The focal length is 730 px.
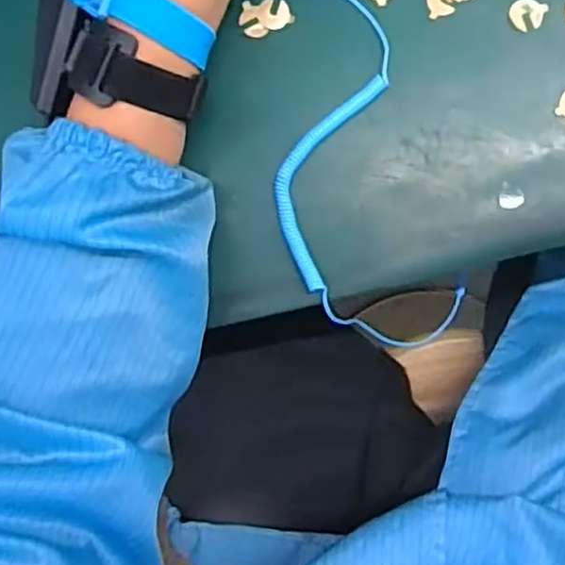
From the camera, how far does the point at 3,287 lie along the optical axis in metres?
0.348

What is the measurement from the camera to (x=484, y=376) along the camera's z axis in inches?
21.47

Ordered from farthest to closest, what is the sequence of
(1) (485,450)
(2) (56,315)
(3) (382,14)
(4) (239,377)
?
(4) (239,377), (1) (485,450), (3) (382,14), (2) (56,315)

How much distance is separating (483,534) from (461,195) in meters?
0.197

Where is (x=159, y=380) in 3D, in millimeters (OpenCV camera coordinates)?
(-63, 50, 382)

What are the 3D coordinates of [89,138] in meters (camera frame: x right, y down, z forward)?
(-0.088, -0.066, 0.337)

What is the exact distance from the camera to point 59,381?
1.147ft

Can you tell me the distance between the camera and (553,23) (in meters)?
0.389

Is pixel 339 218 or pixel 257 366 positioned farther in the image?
pixel 257 366

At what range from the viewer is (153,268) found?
1.189 feet

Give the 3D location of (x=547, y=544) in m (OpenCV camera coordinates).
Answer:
(0.155, 0.153, 0.428)

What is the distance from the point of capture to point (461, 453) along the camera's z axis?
1.661ft

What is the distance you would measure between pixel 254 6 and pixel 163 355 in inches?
7.72

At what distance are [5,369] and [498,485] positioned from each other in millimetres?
319

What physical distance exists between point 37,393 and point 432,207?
224 millimetres

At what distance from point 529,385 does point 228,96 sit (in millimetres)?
302

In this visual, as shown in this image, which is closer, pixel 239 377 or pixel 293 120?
pixel 293 120

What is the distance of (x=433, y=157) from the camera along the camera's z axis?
399mm

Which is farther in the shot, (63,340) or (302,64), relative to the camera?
(302,64)

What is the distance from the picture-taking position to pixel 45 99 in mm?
382

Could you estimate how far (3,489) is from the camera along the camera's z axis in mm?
325

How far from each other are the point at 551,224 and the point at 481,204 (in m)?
0.039

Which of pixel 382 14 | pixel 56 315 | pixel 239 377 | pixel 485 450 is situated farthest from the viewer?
pixel 239 377
